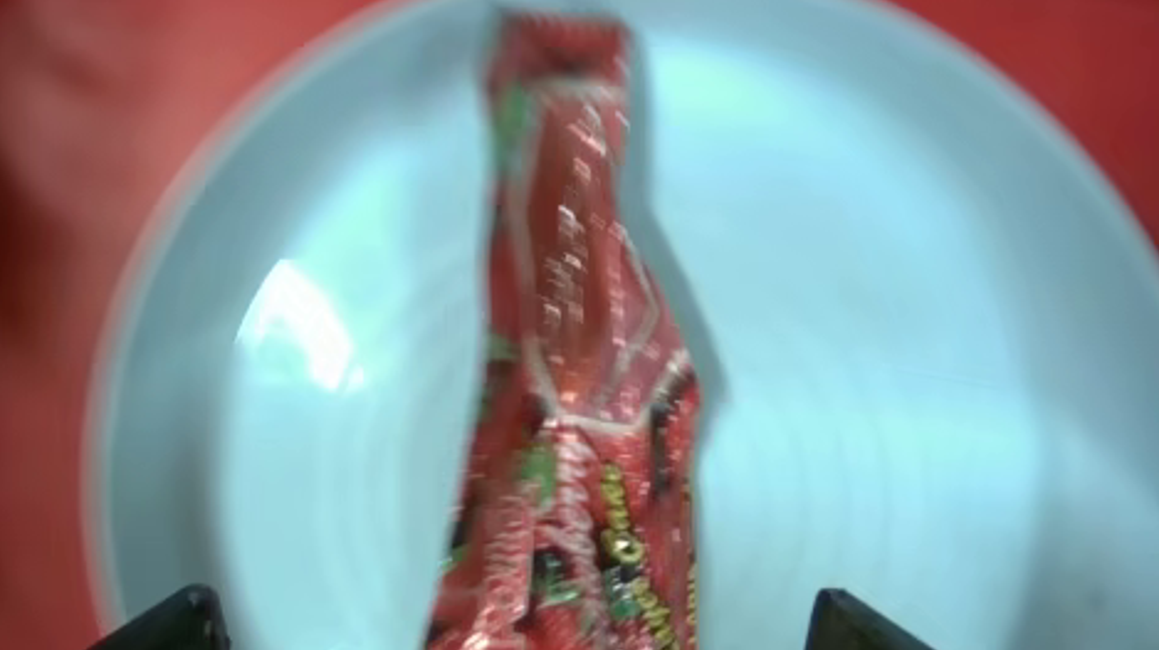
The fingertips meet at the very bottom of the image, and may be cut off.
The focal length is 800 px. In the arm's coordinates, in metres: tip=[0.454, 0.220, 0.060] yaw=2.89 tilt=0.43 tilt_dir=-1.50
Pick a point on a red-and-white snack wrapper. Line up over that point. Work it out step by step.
Red-and-white snack wrapper: pixel (569, 510)
Where the gripper would land: (552, 527)
Offset right in the image ≈ 0.002 m
Offset up in the image ≈ 0.004 m
Image right, in the arm's axes = (cos(yaw), sin(yaw)) = (cos(2.89), sin(2.89)) = (-0.969, 0.249)
Image up, in the arm's axes = (-sin(yaw), cos(yaw)) = (-0.249, -0.969)
Move = offset right * image right + offset up * image up = 0.002 * (-0.969, 0.249) + 0.004 * (-0.249, -0.969) = (-0.003, -0.003) m
Goal = tip + move = (0.454, 0.220) + (-0.003, -0.003) = (0.451, 0.217) m
Length of the move = sqrt((-0.003)^2 + (-0.003)^2) = 0.004 m
Lined up before the move (within 0.02 m)? 0.004 < 0.02, so yes
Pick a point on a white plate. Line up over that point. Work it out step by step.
White plate: pixel (918, 359)
Where the gripper would land: (552, 527)
Offset right in the image ≈ 0.059 m
Offset up in the image ≈ 0.030 m
Image right, in the arm's axes = (cos(yaw), sin(yaw)) = (cos(2.89), sin(2.89)) = (-0.969, 0.249)
Image up, in the arm's axes = (-sin(yaw), cos(yaw)) = (-0.249, -0.969)
Move = offset right * image right + offset up * image up = 0.059 * (-0.969, 0.249) + 0.030 * (-0.249, -0.969) = (-0.065, -0.014) m
Goal = tip + move = (0.454, 0.220) + (-0.065, -0.014) = (0.389, 0.206) m
Length of the move = sqrt((-0.065)^2 + (-0.014)^2) = 0.066 m
Lined up before the move (within 0.02 m)? 0.066 >= 0.02, so no
